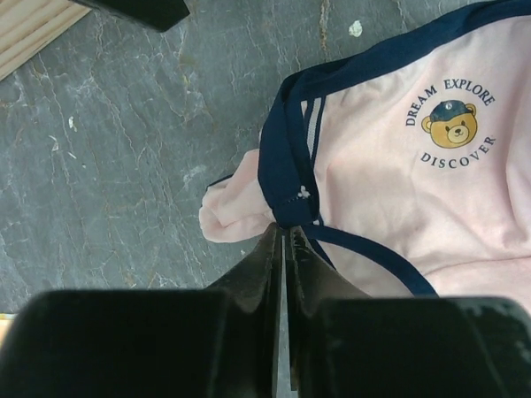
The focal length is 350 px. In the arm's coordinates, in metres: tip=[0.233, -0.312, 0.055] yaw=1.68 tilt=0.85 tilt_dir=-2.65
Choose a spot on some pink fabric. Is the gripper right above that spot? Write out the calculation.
Pink fabric: at (473, 211)
Going straight down, the gripper lands at: (315, 213)
Offset right in the picture ≈ 0.076 m
Offset up in the picture ≈ 0.005 m
Picture right, in the arm's axes = (cos(yaw), sin(yaw)) = (cos(1.68), sin(1.68)) = (-0.109, 0.994)
Picture up, in the arm's axes = (-sin(yaw), cos(yaw)) = (-0.994, -0.109)
Move = offset right × picture right + offset up × picture up = 0.076 × (-0.109, 0.994) + 0.005 × (-0.994, -0.109) = (-0.013, 0.075) m
New position = tip + move = (0.233, -0.312) + (-0.013, 0.075) = (0.220, -0.237) m
Length of the move = √((-0.013)² + 0.075²) = 0.076 m
Lined up (within 0.02 m)? 0.076 ≥ 0.02, so no
